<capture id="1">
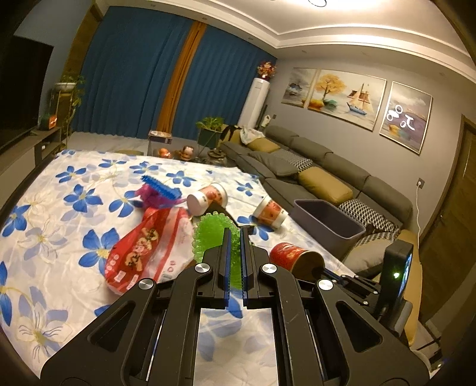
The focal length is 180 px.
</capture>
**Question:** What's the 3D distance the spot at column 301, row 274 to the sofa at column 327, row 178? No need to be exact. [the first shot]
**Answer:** 1.9 metres.

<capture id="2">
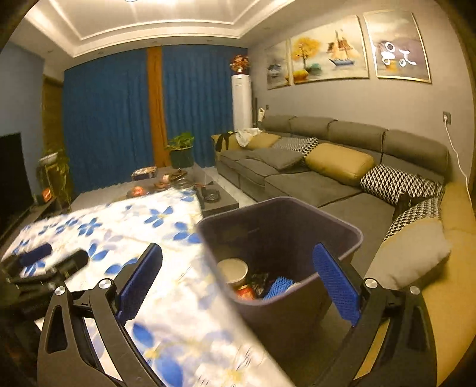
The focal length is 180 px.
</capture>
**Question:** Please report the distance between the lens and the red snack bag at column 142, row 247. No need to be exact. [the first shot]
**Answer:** 0.2 metres.

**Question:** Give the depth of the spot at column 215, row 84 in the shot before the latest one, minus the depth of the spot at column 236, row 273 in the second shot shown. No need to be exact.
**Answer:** 2.6 metres.

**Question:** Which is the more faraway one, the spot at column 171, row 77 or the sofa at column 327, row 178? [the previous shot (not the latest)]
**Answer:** The spot at column 171, row 77.

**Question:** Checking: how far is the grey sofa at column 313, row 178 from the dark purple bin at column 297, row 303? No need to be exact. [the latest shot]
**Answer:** 1.4 metres.

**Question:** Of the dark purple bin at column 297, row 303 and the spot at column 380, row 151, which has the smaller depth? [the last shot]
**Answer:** The dark purple bin at column 297, row 303.

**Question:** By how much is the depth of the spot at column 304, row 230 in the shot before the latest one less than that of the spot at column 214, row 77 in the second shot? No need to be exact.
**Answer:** 2.4 metres.

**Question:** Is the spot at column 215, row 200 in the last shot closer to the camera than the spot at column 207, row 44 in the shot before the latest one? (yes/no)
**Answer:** Yes.

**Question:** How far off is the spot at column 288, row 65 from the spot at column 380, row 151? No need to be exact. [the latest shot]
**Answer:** 1.9 metres.

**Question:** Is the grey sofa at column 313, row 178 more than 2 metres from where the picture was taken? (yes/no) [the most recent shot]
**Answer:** No.

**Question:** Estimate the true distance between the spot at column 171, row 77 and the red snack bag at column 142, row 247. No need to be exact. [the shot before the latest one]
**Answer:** 3.3 metres.

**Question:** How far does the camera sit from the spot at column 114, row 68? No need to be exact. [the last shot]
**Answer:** 2.1 metres.

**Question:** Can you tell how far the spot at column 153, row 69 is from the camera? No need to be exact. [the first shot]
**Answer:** 2.4 metres.

